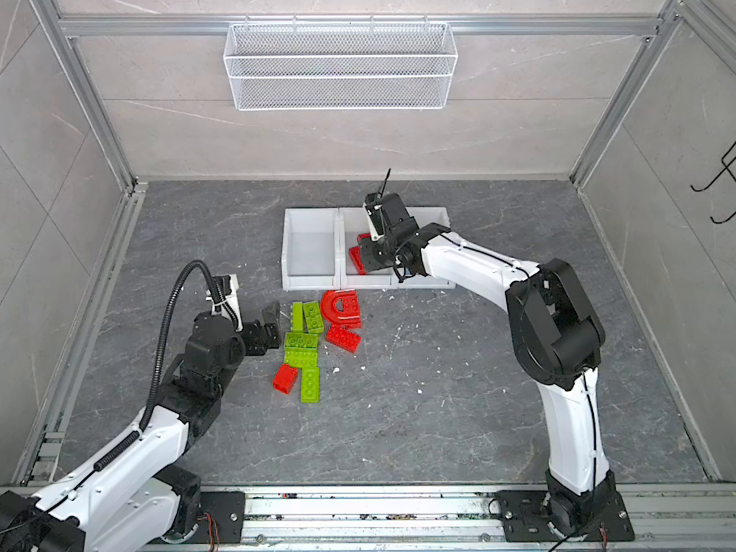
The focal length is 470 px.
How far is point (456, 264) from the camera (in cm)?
66.8
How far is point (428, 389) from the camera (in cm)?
88.8
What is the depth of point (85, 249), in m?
1.084
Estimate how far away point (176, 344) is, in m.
0.946
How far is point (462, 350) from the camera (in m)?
0.936
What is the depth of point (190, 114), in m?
1.110
